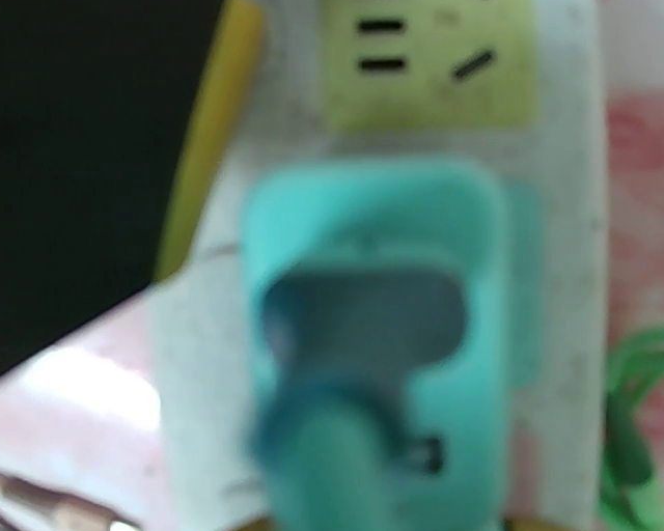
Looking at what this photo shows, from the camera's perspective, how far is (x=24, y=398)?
0.154m

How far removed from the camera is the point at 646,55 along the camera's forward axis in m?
0.127

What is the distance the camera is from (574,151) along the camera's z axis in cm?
10.4

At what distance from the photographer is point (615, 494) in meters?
0.135

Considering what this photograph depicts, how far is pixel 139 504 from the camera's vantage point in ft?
0.509

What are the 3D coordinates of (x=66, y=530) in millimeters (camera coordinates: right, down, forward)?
(-67, 66, 153)

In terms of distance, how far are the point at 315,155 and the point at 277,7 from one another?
25 mm

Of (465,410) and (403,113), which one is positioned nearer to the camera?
(465,410)

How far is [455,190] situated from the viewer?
0.063 m

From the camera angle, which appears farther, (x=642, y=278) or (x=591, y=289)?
(x=642, y=278)

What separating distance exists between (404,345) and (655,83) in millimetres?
100

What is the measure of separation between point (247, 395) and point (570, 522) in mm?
62

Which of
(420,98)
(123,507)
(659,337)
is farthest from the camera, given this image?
(123,507)

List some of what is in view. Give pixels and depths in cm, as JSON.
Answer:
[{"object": "empty yellow socket", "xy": [427, 26], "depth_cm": 10.3}, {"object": "teal plug", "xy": [375, 295], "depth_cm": 6.3}]

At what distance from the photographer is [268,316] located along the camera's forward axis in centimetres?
6.4

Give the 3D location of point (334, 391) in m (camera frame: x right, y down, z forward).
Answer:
(0.000, 0.011, 0.059)

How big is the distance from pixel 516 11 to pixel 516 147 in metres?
0.022

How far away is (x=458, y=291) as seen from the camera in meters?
0.062
